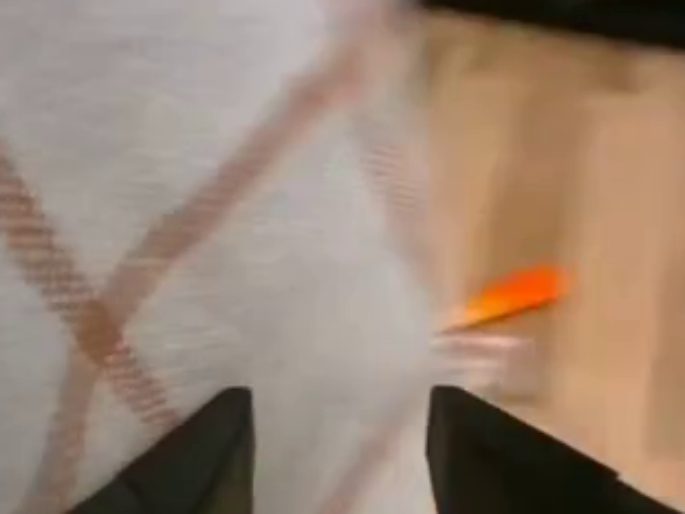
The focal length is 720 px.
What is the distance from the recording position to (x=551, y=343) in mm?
342

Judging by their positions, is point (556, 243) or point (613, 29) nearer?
point (556, 243)

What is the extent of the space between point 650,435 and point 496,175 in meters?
0.183

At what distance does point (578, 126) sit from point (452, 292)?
0.188 m

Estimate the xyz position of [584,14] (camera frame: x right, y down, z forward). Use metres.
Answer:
(0.182, -0.183, 0.578)

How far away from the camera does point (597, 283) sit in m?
0.375

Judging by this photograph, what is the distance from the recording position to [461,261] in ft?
1.244

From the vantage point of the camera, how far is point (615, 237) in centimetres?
40.4

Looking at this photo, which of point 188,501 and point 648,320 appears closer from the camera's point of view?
point 188,501

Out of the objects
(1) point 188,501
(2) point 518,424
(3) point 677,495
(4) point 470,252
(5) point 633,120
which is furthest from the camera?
(5) point 633,120

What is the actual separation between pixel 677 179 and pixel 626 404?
0.612 feet

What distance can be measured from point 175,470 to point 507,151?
41.3cm

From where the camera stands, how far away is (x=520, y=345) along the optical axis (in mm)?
339

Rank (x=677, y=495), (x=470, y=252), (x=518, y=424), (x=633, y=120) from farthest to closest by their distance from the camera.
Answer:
(x=633, y=120) > (x=470, y=252) > (x=677, y=495) > (x=518, y=424)

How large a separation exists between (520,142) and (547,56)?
4.87 inches

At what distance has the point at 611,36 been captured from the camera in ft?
1.905

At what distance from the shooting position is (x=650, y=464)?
0.296 metres

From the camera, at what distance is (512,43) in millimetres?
568

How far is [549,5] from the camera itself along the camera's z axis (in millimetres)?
583

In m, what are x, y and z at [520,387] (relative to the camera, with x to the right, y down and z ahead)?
(0.077, 0.057, 0.320)

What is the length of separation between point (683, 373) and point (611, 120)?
8.47 inches

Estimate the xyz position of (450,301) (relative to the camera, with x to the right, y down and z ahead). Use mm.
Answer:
(51, 22, 355)

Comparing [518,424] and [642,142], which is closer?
[518,424]
